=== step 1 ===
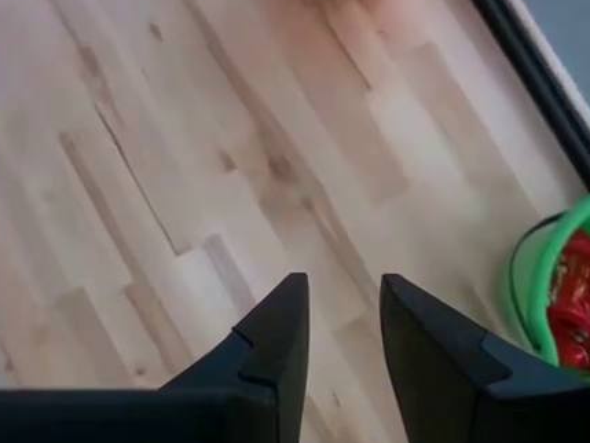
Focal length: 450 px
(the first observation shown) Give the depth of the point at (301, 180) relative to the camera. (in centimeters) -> 41.3 centimeters.
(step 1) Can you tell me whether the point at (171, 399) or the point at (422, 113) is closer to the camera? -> The point at (171, 399).
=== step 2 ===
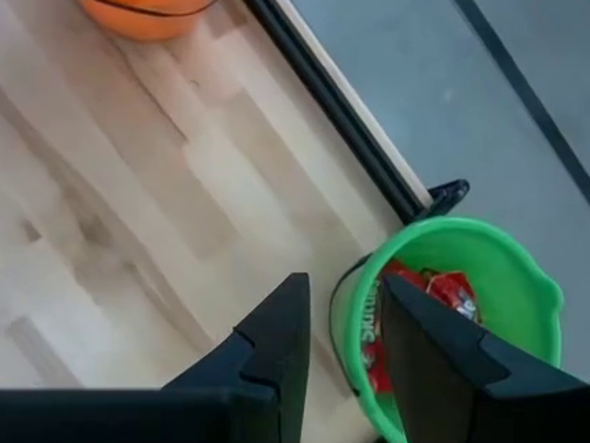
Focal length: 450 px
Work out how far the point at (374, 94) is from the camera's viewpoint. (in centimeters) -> 141.3 centimeters.
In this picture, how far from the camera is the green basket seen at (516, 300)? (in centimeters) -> 34.4 centimeters.
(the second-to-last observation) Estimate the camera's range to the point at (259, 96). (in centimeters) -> 42.0 centimeters.
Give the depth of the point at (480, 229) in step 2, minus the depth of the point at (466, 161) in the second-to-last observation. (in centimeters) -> -9.2 centimeters.
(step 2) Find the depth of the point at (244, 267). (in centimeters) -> 40.9 centimeters.
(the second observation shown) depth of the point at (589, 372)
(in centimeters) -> 145.6 centimeters.
